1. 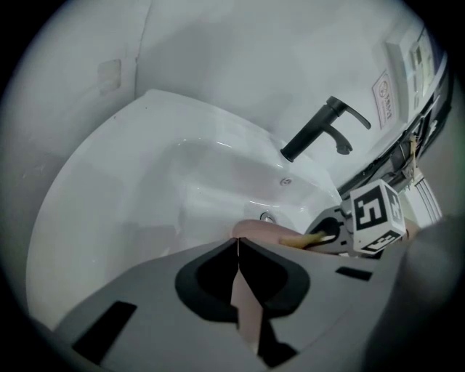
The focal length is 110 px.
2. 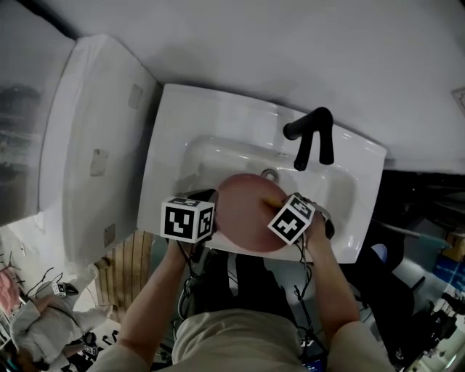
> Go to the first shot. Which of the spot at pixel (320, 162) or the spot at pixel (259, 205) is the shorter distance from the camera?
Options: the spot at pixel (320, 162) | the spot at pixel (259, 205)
the spot at pixel (259, 205)
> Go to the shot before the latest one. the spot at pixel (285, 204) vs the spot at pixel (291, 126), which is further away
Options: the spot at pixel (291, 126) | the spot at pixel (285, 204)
the spot at pixel (285, 204)
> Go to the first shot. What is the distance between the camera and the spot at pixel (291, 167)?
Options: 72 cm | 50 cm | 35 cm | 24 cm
24 cm
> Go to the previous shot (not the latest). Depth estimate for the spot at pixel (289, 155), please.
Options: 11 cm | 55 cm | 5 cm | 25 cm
25 cm
